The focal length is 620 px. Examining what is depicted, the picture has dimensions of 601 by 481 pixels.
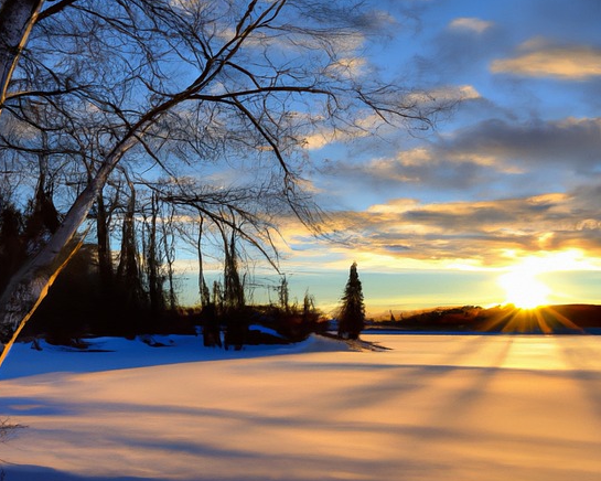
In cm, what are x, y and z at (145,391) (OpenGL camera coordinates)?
(-338, -327, -1334)

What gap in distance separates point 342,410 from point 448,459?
12.0 ft

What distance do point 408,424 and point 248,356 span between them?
12588mm

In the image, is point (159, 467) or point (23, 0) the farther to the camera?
point (159, 467)

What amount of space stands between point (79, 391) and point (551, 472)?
32.6ft

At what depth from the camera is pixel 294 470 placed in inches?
280

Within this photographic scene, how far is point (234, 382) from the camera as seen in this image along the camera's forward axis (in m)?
14.9

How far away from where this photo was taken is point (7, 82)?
4.08m

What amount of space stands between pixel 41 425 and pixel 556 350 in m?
25.2

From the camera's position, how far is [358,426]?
9658mm

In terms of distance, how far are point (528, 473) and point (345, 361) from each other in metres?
14.5

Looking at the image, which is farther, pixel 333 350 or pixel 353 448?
pixel 333 350

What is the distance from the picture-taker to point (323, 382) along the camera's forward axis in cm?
1525

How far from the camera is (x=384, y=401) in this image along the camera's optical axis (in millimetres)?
12306

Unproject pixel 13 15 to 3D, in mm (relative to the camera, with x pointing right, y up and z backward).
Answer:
(-1874, 1466, -4053)

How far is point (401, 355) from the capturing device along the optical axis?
24.8 m

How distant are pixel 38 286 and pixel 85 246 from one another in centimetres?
2005

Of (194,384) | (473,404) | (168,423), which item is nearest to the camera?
(168,423)

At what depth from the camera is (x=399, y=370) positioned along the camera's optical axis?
60.4 feet

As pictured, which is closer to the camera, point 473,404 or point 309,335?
point 473,404

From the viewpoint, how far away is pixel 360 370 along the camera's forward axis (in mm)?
18226

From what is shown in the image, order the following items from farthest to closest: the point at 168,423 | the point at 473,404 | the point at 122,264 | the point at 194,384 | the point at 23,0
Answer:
the point at 122,264 > the point at 194,384 > the point at 473,404 > the point at 168,423 > the point at 23,0

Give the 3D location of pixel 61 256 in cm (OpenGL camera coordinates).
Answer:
(-164, -11, -421)
